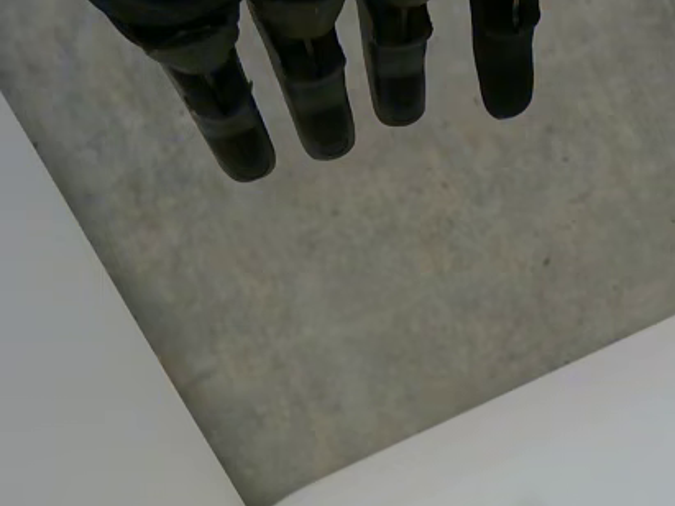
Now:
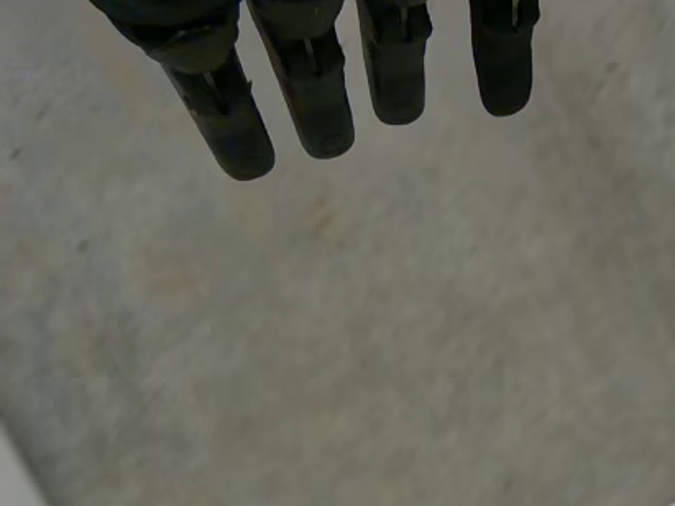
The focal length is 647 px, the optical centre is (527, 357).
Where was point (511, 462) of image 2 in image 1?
[553, 239]
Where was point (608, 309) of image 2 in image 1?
[668, 82]
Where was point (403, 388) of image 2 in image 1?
[446, 150]
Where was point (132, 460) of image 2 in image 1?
[170, 203]
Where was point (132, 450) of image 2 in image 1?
[170, 193]
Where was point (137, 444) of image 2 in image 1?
[175, 187]
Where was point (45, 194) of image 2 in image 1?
out of view
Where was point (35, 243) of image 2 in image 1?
out of view
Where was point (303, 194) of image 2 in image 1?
out of view
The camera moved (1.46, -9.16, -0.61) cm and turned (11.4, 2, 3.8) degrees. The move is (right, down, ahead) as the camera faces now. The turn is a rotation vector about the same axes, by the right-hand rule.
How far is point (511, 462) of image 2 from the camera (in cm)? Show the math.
Same point in image 1: (553, 239)
Lens distortion: small
With the camera's turn undone = (553, 239) rotated by (-11.4, -2, -3.8) degrees = (527, 368)
Shift in y = 368 - 462 = -94 px
Pixels from centre = 368 - 357 = 11 px
Depth = (focal length × move down - pixels from centre × move ahead) / shift = (647 × (-9.16) - 11 × (-0.61)) / (-94) = (-5926.52 - (-6.71)) / (-94) = -5919.81 / (-94) = 63.0 cm
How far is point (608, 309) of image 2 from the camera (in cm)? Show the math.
Same point in image 1: (668, 82)
Lens distortion: small
With the camera's turn undone = (668, 82) rotated by (-11.4, -2, -3.8) degrees = (623, 218)
Shift in y = 218 - 309 = -91 px
Pixels from centre = 218 - 357 = -139 px
Depth = (focal length × move down - pixels from centre × move ahead) / shift = (647 × (-9.16) - (-139) × (-0.61)) / (-91) = (-5926.52 - 84.79) / (-91) = -6011.31 / (-91) = 66.1 cm
